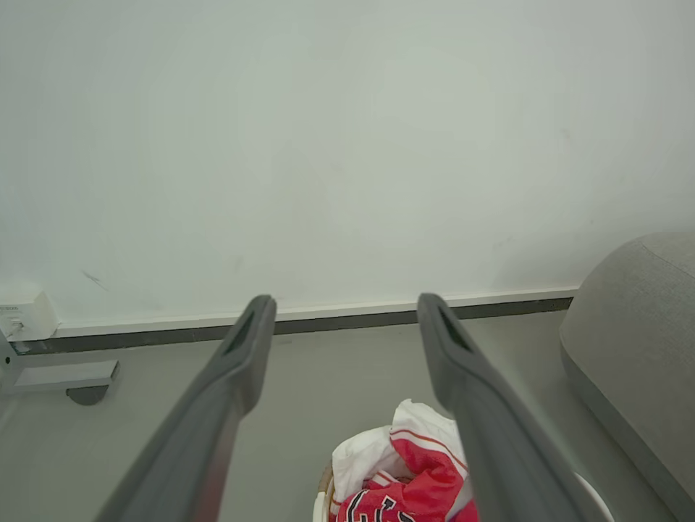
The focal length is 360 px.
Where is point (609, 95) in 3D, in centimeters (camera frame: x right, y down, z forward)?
(47.7, -30.2, 65.1)

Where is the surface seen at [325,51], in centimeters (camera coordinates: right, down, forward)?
(-3.4, -32.1, 55.0)

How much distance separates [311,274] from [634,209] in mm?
732

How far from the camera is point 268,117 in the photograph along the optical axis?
1.913 feet

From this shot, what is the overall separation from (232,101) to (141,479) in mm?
604

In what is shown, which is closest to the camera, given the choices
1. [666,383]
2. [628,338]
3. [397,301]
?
[666,383]

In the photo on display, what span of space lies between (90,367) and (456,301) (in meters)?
0.759

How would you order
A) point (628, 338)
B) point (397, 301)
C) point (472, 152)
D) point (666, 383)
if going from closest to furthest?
point (666, 383), point (628, 338), point (472, 152), point (397, 301)

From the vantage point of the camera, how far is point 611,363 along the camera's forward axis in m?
0.542

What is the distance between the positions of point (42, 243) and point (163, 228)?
0.223m

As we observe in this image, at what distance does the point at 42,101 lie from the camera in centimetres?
51.8

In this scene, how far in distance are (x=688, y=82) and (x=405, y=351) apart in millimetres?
753

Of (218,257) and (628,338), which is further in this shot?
(218,257)

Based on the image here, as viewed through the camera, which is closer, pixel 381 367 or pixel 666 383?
pixel 666 383

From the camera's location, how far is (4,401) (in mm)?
575

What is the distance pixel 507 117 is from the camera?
644mm

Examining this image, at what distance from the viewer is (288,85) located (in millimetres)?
564

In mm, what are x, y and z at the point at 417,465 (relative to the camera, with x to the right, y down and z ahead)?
(83, 242, 408)

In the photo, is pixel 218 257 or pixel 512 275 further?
pixel 512 275

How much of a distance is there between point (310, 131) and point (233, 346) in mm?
571

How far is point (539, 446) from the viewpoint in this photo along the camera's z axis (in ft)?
0.196

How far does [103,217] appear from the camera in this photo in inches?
24.35

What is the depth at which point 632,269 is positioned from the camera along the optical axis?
0.528 m
